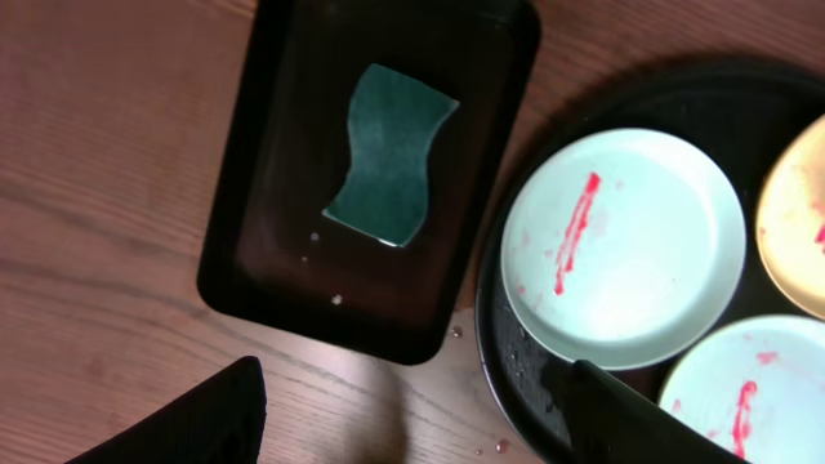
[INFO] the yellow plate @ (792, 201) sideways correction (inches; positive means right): +11.3
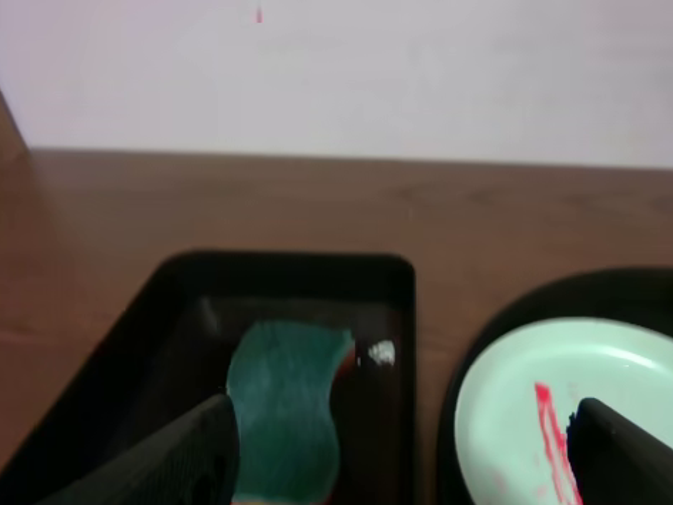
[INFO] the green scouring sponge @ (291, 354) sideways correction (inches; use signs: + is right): -2.6
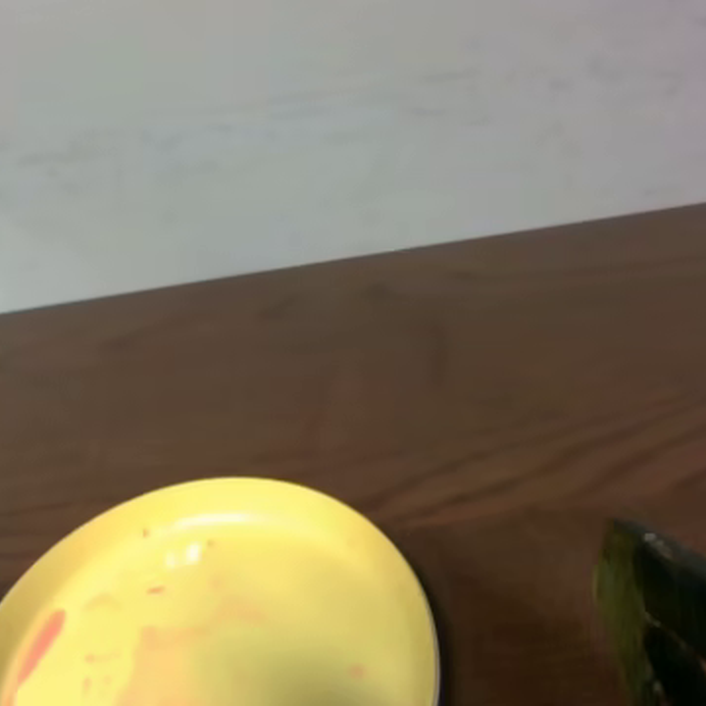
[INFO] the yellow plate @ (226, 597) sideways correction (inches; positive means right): -0.7
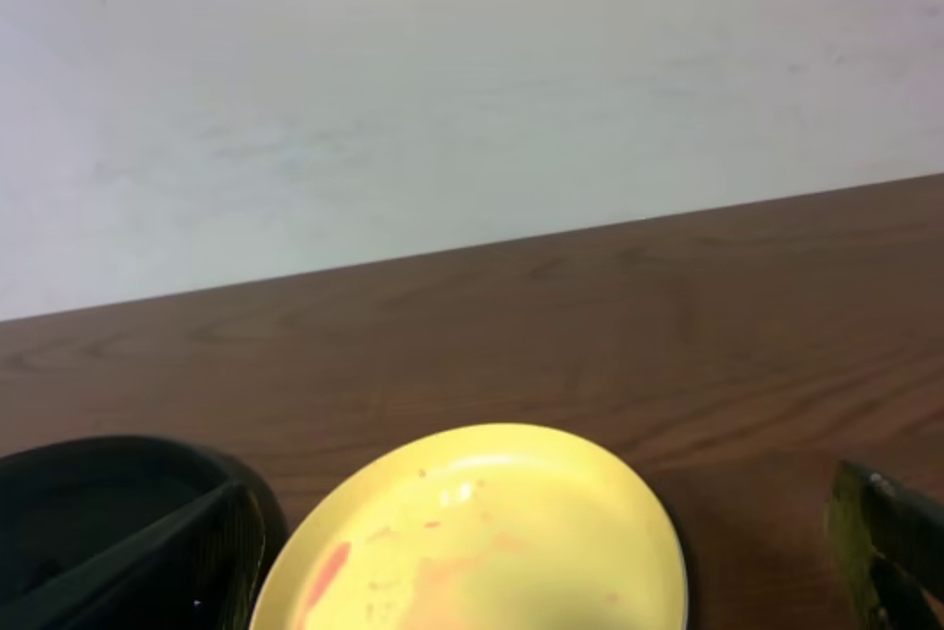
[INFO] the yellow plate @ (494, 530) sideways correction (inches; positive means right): -0.7
